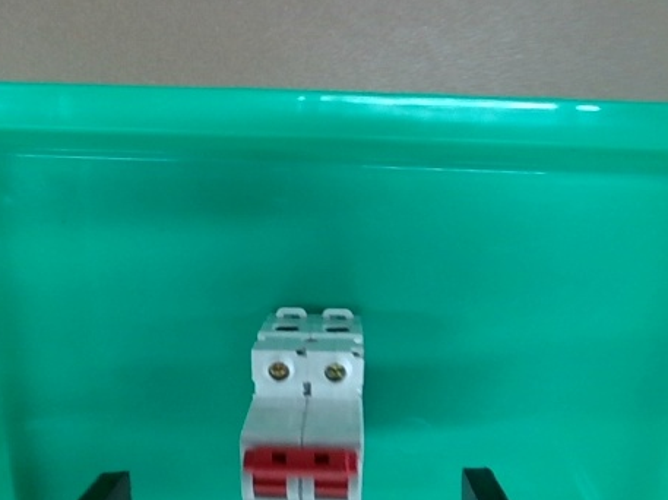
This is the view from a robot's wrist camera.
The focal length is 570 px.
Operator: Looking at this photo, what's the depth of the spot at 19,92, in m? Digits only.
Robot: 0.178
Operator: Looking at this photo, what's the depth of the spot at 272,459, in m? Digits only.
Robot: 0.159
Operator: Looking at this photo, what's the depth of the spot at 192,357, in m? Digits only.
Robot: 0.223
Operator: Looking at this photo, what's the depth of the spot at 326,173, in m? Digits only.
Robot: 0.205
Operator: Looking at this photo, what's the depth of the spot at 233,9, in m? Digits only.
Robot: 0.194
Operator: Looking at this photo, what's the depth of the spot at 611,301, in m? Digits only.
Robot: 0.212
